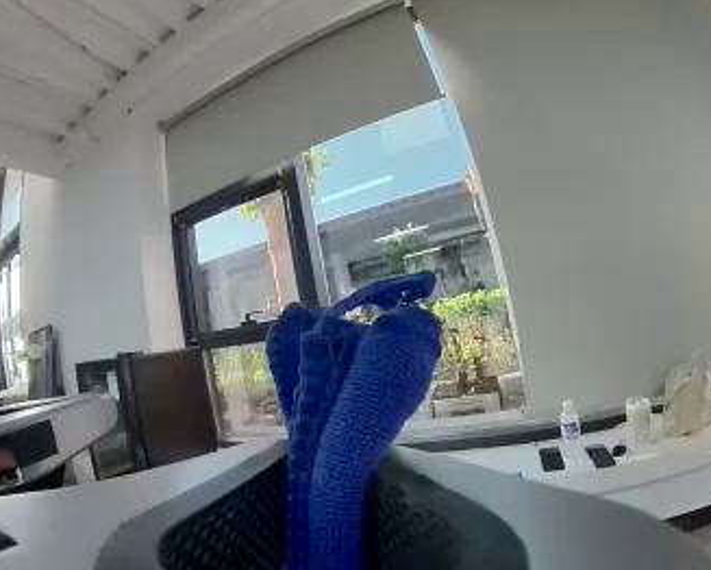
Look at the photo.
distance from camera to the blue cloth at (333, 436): 81mm
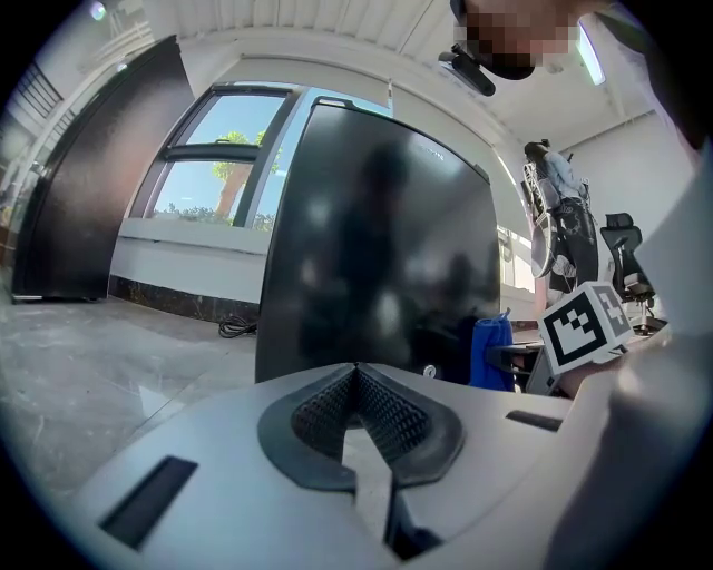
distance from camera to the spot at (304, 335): 168mm
